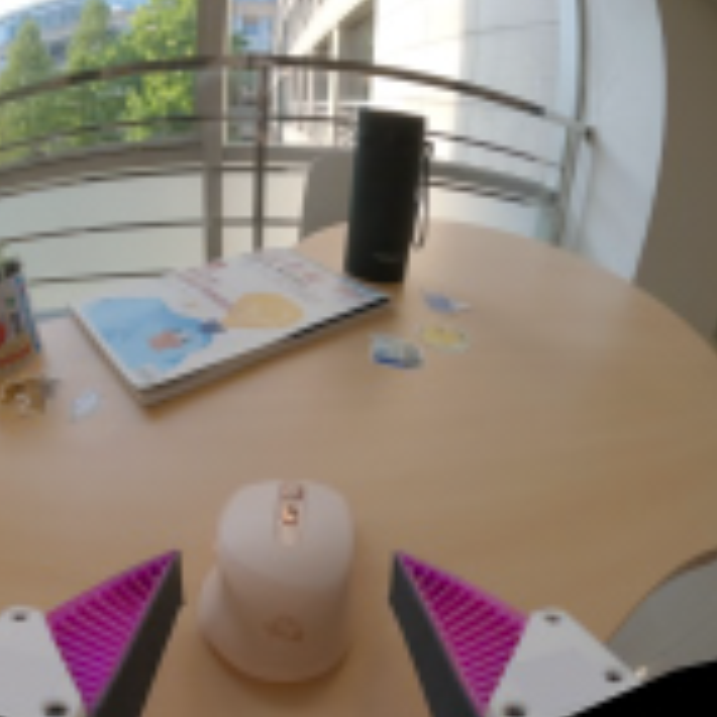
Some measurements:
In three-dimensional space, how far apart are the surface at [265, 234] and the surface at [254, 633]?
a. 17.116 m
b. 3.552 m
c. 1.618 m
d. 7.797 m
c
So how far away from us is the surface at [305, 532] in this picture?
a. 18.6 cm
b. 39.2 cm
a
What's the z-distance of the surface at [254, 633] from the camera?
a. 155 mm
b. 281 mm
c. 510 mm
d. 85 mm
a
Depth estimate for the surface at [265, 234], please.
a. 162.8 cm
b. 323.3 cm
a
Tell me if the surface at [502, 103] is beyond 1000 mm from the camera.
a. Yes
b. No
a
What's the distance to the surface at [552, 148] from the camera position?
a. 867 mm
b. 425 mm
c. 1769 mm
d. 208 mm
c
